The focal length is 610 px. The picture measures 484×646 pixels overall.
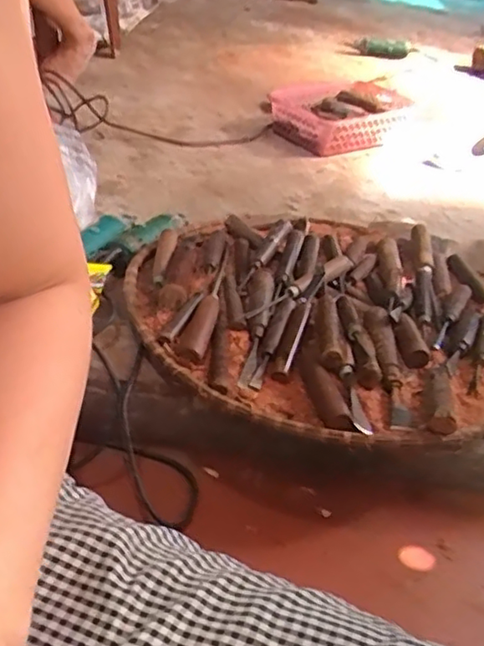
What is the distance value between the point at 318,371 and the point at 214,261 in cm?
25.1

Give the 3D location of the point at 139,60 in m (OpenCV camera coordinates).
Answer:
(-0.295, -0.727, 1.831)

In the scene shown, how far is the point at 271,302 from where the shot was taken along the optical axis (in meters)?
0.78

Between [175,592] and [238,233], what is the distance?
641mm

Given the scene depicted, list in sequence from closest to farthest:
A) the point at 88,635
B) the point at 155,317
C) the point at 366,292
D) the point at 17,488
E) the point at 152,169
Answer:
the point at 17,488 → the point at 88,635 → the point at 155,317 → the point at 366,292 → the point at 152,169

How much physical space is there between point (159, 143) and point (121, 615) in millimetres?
1158

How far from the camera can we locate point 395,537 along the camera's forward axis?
65.3 cm

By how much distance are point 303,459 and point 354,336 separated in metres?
0.15

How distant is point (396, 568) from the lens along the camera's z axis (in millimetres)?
631

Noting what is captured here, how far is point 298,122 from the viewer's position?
1453 mm

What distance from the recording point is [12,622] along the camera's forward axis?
0.807ft

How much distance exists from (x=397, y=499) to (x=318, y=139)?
0.95m

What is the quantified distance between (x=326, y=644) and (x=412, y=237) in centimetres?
77.0

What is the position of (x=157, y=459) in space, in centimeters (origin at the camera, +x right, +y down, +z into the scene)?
(-9.8, 16.0, 69.4)

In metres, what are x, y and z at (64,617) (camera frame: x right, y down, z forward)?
(-0.099, 0.165, 0.319)

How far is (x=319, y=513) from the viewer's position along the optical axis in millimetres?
669

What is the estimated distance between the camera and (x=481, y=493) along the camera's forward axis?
0.72 metres

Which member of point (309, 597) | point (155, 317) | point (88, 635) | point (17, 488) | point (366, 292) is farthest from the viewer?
point (366, 292)

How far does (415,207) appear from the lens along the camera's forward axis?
1.30m

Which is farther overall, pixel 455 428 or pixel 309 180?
pixel 309 180

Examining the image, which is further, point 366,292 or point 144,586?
point 366,292

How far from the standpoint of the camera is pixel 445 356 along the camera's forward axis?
74.0 cm
